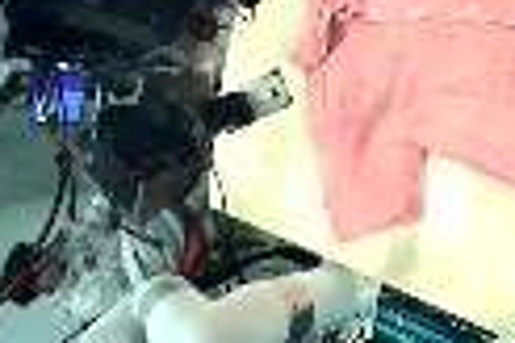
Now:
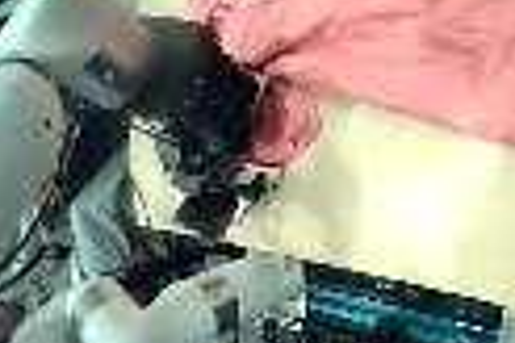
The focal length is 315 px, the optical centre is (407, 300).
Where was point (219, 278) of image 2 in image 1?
[299, 287]
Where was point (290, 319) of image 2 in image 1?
[355, 337]
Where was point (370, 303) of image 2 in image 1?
[438, 337]
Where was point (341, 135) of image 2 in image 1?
[458, 179]
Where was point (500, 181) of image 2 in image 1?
out of view
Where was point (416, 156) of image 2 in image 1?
out of view
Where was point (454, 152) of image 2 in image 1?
out of view
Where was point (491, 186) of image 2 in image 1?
out of view
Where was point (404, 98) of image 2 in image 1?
out of view
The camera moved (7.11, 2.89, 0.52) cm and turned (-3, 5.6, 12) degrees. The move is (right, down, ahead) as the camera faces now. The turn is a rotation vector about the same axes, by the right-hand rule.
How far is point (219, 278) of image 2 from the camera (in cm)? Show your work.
Match in image 1: (299, 287)
Lens distortion: too large to triangulate
Depth: about 40.1 cm
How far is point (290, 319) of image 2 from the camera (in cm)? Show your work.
Match in image 1: (355, 337)
Lens distortion: small
With the camera's turn undone = (355, 337) rotated by (3, -5.6, -12) degrees = (331, 334)
Shift in x = 331 - 290 = 41 px
Pixels from centre = 331 - 407 = -76 px
Depth = (focal length * move right - pixels from centre * move ahead) / shift = (315 * 7.11 - (-76) * 0.52) / 41 = (2239.65 - (-39.52)) / 41 = 2279.17 / 41 = 55.6 cm
